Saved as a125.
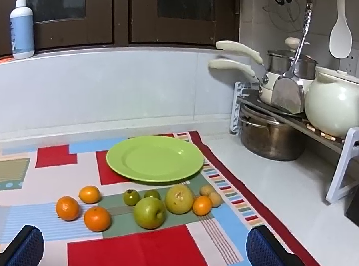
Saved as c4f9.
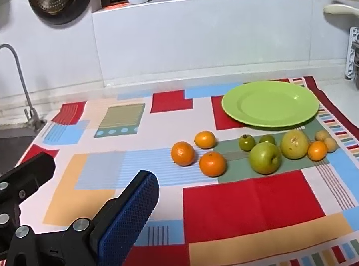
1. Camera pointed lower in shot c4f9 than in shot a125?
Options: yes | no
yes
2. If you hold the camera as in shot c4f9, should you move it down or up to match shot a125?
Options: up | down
up
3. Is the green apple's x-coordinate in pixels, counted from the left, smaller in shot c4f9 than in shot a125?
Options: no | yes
no
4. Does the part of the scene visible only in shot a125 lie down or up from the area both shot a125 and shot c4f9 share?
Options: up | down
up
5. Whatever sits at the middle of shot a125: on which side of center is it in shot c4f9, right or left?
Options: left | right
right
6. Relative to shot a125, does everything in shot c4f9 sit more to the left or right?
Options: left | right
right
